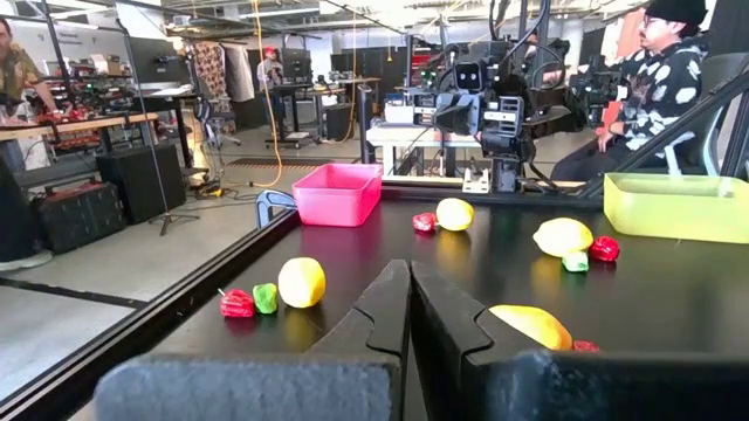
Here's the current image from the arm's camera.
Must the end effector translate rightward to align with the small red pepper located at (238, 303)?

no

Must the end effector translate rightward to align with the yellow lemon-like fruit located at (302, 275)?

no

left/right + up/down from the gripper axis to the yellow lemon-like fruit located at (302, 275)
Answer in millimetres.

The sideways and vertical offset from the gripper's axis to the yellow lemon-like fruit located at (302, 275) is 91 mm to the left and 146 mm down.

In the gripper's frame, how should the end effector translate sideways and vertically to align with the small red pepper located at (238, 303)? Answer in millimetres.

The sideways and vertical offset from the gripper's axis to the small red pepper located at (238, 303) is 159 mm to the left and 172 mm down.

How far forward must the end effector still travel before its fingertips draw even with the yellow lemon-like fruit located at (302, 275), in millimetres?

The yellow lemon-like fruit located at (302, 275) is 264 mm ahead.

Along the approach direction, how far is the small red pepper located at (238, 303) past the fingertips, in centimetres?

Roughly 24.8 cm ahead of the tips.

